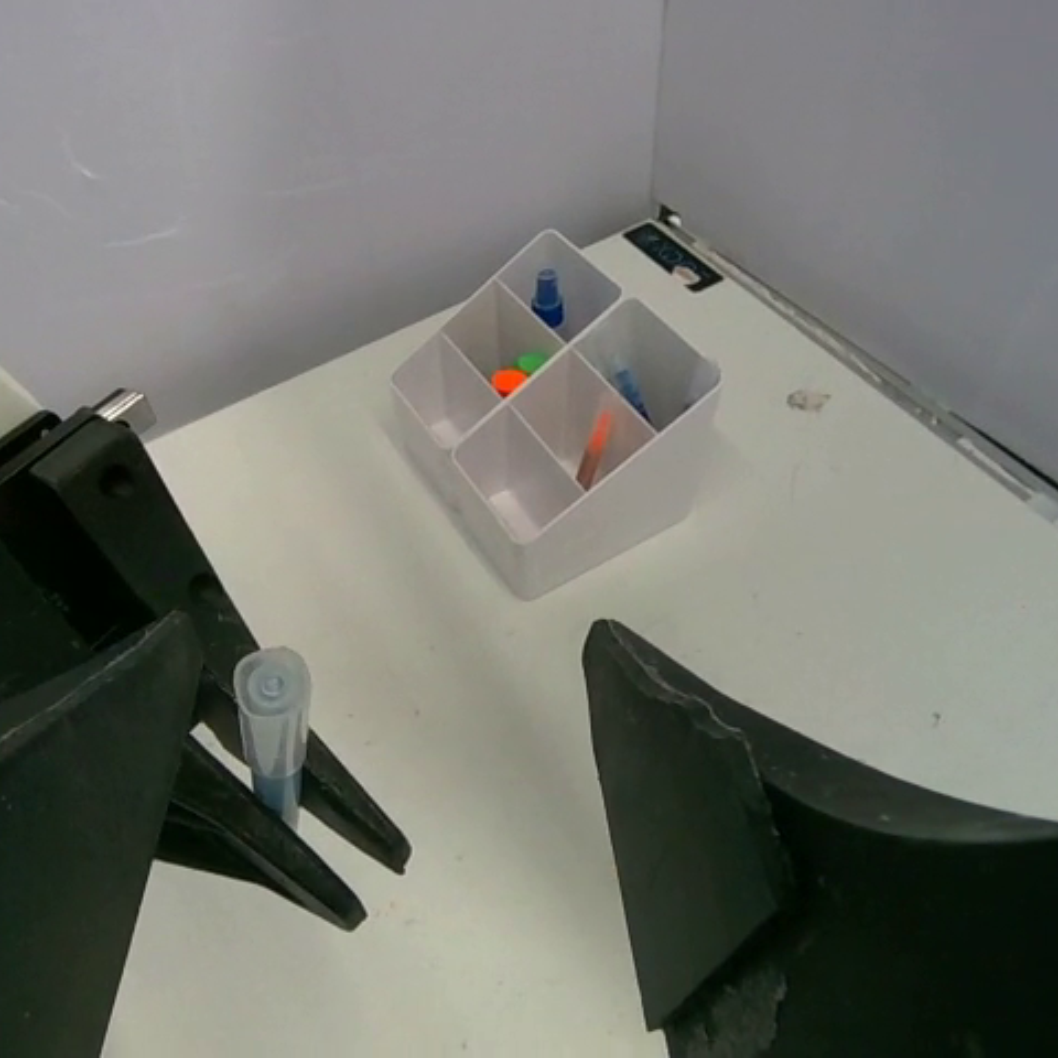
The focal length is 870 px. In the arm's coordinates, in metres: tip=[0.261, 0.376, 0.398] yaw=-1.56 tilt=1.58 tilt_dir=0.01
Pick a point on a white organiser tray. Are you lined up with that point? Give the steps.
White organiser tray: at (602, 530)
Going straight down, the gripper lands at: (504, 1042)
Error right in the image: about 0.081 m
Error up in the image: about 0.284 m
Image right, in the arm's axes = (cos(yaw), sin(yaw)) = (cos(-1.56), sin(-1.56)) = (0.011, -1.000)
Image up, in the arm's axes = (-sin(yaw), cos(yaw)) = (1.000, 0.011)
Move = error right * image right + error up * image up = 0.081 * (0.011, -1.000) + 0.284 * (1.000, 0.011) = (0.285, -0.078) m
Target = tip + move = (0.261, 0.376) + (0.285, -0.078) = (0.546, 0.298) m
Length of the move = sqrt(0.285^2 + (-0.078)^2) = 0.295 m
Lined up (within 0.02 m)? 0.295 >= 0.02, so no
